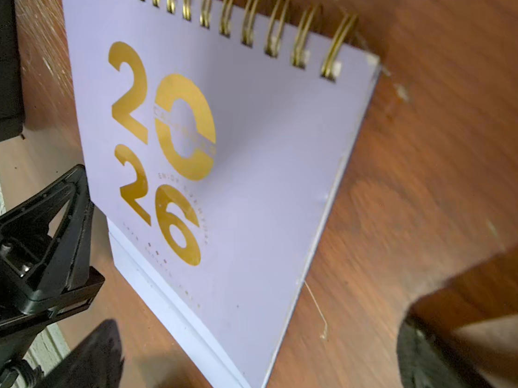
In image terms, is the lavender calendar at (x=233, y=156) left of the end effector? yes
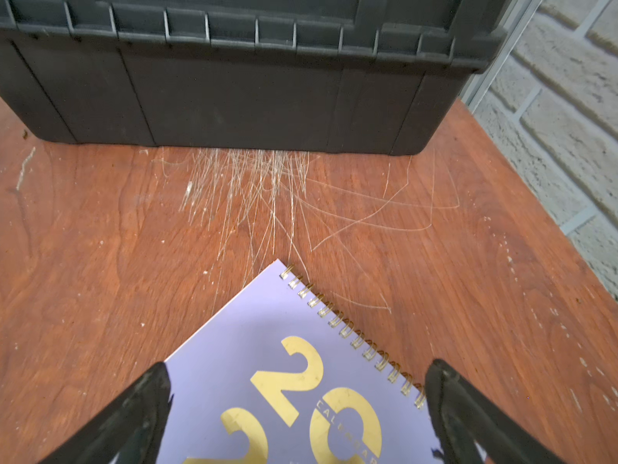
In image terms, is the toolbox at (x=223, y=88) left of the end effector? yes
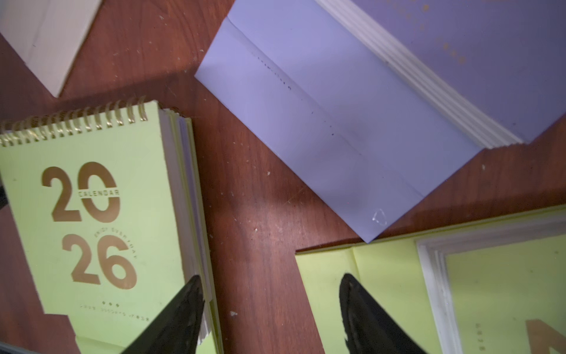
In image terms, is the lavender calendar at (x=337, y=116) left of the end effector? no
